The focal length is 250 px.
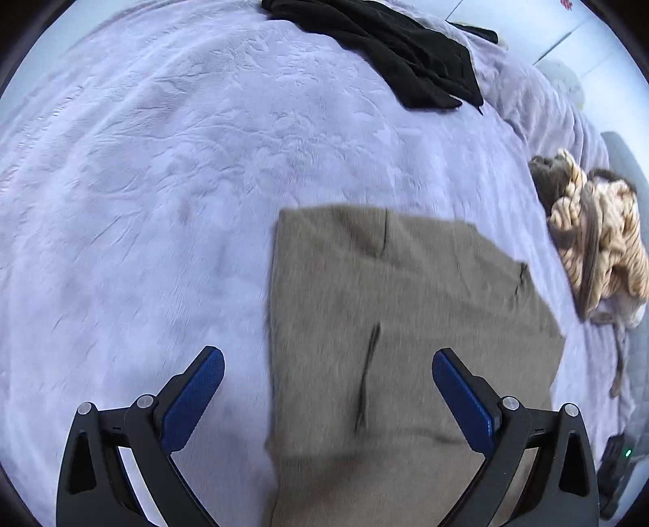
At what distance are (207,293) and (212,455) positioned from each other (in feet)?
0.358

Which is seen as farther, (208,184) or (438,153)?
(438,153)

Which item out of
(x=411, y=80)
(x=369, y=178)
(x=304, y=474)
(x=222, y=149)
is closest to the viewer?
(x=304, y=474)

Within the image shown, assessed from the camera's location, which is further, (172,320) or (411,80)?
(411,80)

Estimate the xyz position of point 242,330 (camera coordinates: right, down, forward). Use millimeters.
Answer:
(-52, 36, 150)

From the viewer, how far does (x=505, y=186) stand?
12.67 inches

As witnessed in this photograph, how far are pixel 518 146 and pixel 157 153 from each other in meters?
0.711

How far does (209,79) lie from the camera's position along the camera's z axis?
0.172 meters

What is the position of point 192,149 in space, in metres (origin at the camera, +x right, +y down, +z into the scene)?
(-0.102, -0.096, 0.156)

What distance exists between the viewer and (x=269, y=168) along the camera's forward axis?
0.180 metres

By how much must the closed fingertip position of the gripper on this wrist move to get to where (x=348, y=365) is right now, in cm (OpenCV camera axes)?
(1.6, 2.5, 2.7)

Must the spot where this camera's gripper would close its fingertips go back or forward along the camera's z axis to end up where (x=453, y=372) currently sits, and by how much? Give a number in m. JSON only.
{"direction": "back", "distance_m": 0.045}

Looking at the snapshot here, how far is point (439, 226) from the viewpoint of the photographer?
8.35 inches

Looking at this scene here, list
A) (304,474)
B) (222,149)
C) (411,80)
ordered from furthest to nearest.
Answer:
(411,80) → (222,149) → (304,474)

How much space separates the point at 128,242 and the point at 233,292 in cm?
8.3

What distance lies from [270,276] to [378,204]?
4.42 inches

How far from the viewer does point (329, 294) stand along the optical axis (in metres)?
0.168

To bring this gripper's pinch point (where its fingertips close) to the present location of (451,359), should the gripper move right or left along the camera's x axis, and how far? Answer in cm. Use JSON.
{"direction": "right", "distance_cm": 5.5}

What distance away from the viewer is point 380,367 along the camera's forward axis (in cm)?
16.4

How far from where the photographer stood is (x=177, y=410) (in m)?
0.062

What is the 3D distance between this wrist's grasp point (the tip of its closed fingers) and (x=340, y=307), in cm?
4.1

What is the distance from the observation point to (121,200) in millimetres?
129

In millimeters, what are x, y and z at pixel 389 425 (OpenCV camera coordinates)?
(46, 108, 153)

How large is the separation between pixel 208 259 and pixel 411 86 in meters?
0.338

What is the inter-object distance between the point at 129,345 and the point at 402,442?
0.674 feet

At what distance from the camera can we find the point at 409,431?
0.157 metres

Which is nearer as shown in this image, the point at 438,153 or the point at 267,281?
the point at 267,281
